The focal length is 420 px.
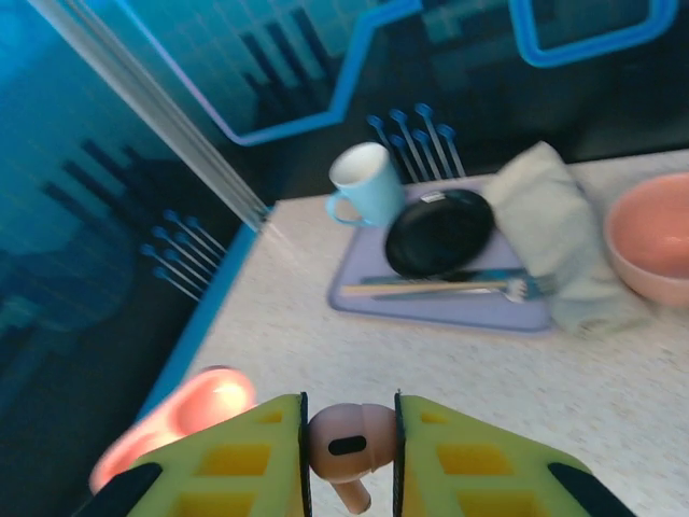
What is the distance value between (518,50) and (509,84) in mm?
42

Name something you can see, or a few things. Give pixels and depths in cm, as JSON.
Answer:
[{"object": "bowl", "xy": [651, 237], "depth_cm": 40.8}, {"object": "pink case", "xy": [177, 425], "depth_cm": 14.6}, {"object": "held bud", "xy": [347, 439], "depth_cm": 8.2}]

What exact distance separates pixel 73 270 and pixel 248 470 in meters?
0.642

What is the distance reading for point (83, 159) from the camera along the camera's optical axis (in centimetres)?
61.0

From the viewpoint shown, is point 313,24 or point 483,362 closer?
point 483,362

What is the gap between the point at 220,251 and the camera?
814 mm

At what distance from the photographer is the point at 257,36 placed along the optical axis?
543mm

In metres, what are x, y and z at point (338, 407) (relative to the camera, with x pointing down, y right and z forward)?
(0.030, -0.002, 0.088)

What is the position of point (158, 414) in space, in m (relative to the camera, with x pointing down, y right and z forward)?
(0.052, -0.064, 0.143)

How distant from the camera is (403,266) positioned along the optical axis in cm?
55.1

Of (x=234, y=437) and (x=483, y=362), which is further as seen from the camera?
(x=483, y=362)

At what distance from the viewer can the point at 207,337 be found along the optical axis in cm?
68.4

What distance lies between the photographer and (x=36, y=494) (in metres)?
0.550

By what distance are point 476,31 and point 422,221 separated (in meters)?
0.236

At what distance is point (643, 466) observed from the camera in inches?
12.95

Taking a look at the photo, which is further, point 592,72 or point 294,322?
point 294,322

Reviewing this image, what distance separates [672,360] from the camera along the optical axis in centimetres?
36.2

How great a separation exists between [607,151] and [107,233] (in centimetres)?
70.3
